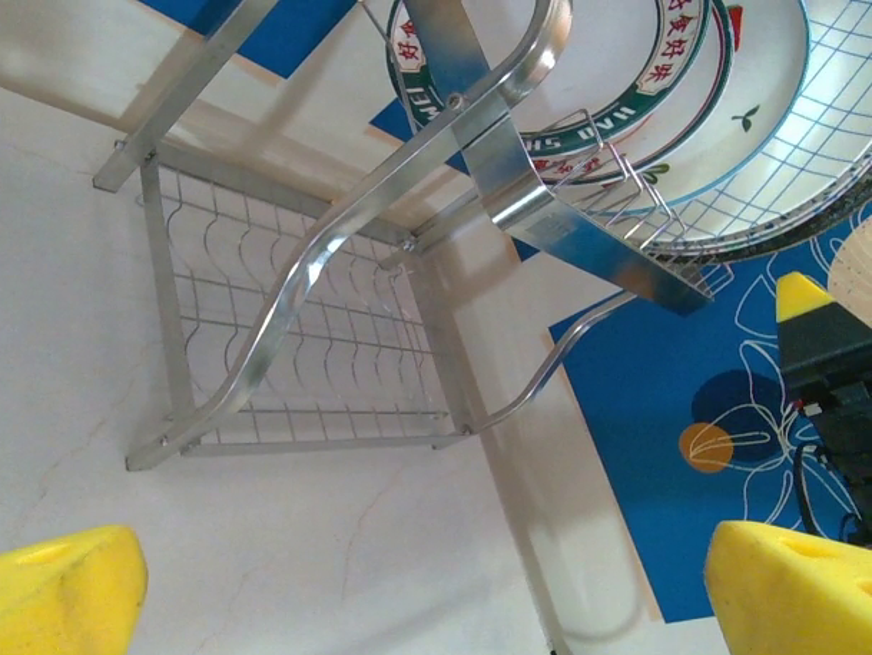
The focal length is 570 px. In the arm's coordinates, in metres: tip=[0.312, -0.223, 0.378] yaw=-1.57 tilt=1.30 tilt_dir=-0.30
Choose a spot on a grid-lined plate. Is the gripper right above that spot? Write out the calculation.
Grid-lined plate: at (816, 156)
Spot straight below the gripper: below the picture
Error right in the picture ~ 0.247 m
Error up in the picture ~ 0.291 m
Picture right, in the arm's axes = (cos(yaw), sin(yaw)) = (cos(-1.57), sin(-1.57)) = (0.001, -1.000)
Picture up, in the arm's axes = (-sin(yaw), cos(yaw)) = (1.000, 0.001)
Move = error right * picture right + error up * picture up = 0.247 * (0.001, -1.000) + 0.291 * (1.000, 0.001) = (0.291, -0.247) m
Target = tip + move = (0.312, -0.223) + (0.291, -0.247) = (0.603, -0.470) m
Distance to move = sqrt(0.291**2 + (-0.247)**2) = 0.382 m
Lined up (within 0.02 m)? 0.382 >= 0.02, so no
